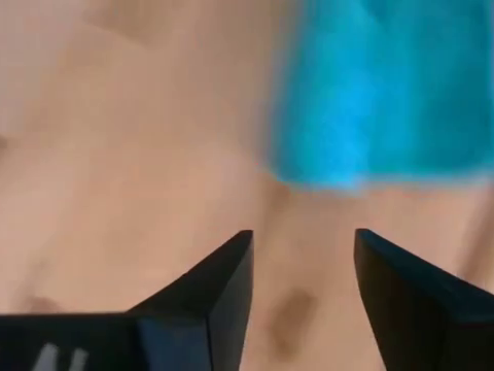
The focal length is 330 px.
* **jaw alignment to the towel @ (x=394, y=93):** 49 millimetres to the right / 41 millimetres up
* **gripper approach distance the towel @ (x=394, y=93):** 75 millimetres
